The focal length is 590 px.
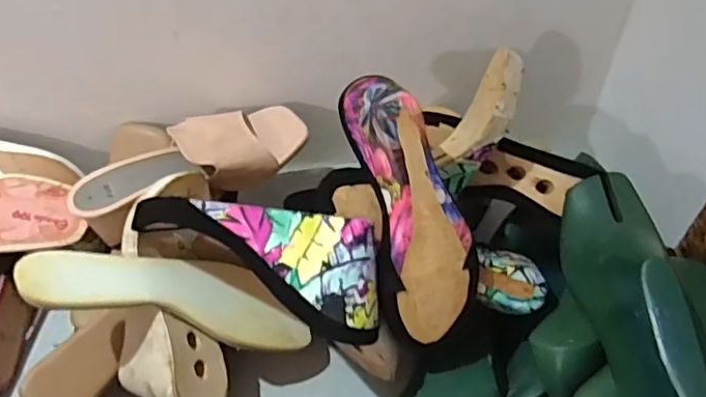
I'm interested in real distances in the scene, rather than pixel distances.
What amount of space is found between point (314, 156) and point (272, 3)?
0.232 metres

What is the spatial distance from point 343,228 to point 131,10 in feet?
0.992

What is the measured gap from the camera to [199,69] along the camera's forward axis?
64.1 centimetres

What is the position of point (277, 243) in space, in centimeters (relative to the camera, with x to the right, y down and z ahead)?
(-5.9, 3.6, 48.3)

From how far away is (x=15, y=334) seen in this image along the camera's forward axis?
61.9 centimetres

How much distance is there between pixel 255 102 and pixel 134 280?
25.3 cm

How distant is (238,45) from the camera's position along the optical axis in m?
0.627

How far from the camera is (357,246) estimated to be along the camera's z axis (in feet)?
1.485

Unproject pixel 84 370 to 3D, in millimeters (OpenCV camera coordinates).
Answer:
(-236, 153, 550)

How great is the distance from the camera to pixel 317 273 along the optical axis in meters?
0.457

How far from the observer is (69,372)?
1.777 feet

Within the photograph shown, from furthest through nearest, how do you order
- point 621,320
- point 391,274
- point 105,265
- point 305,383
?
1. point 305,383
2. point 105,265
3. point 391,274
4. point 621,320

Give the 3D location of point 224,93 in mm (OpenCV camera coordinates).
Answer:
(-139, -116, 672)

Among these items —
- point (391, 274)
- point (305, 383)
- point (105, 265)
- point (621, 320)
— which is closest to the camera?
point (621, 320)

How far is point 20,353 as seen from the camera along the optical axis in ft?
2.037

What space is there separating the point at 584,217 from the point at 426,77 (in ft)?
0.875

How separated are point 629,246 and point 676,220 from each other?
0.696 ft

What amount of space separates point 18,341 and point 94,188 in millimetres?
170

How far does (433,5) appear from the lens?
62.0 cm

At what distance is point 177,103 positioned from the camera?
2.202 ft

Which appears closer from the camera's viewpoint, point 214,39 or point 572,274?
point 572,274

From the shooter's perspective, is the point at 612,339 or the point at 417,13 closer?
the point at 612,339
